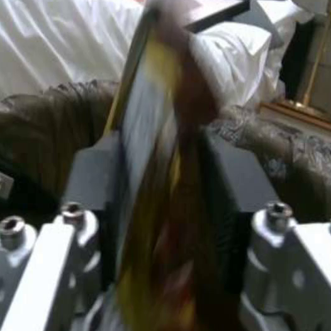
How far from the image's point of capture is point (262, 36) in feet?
3.732

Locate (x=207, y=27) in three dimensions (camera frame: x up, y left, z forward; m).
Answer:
(0.390, -0.151, 1.147)

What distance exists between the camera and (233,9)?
3.912ft

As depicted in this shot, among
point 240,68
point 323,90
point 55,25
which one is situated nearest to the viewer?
point 55,25

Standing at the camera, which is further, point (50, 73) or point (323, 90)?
point (323, 90)

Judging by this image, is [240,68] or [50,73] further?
[240,68]

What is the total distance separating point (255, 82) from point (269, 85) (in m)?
0.281

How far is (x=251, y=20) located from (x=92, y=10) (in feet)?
2.667

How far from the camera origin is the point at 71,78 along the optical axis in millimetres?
704

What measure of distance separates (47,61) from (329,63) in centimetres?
136.5

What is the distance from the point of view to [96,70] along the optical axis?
2.427 ft

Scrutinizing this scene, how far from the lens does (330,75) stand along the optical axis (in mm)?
1516

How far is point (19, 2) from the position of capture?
23.36 inches

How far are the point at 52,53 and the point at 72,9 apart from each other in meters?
0.093

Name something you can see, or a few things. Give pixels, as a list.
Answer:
- yellow wrapper (152, 128)

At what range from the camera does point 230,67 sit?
3.558 ft

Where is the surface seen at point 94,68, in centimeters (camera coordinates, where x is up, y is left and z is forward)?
(18.0, 18.1, 73.6)

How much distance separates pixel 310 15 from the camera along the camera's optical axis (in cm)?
148.9
